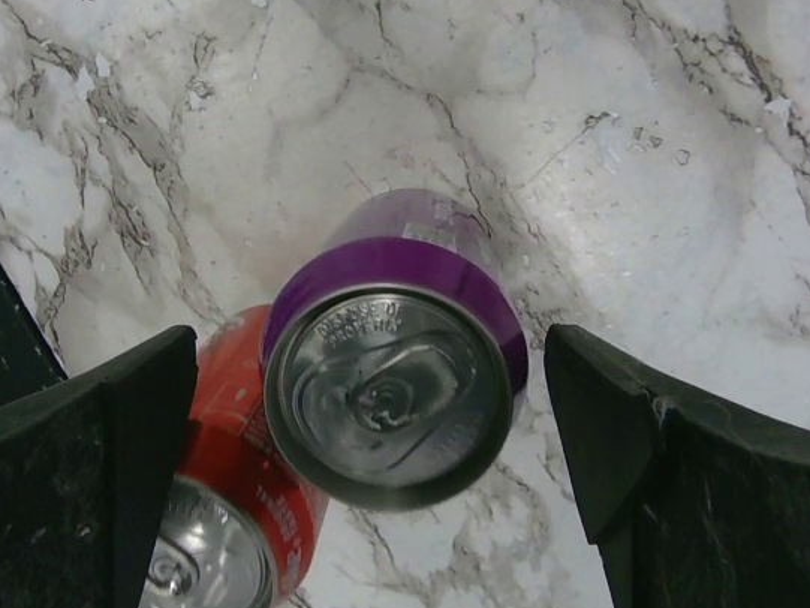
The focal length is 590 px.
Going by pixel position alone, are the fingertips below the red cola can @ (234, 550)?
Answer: no
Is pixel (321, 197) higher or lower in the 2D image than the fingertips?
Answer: higher
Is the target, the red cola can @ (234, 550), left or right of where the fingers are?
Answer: left
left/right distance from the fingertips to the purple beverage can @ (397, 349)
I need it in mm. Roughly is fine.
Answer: 6 mm right
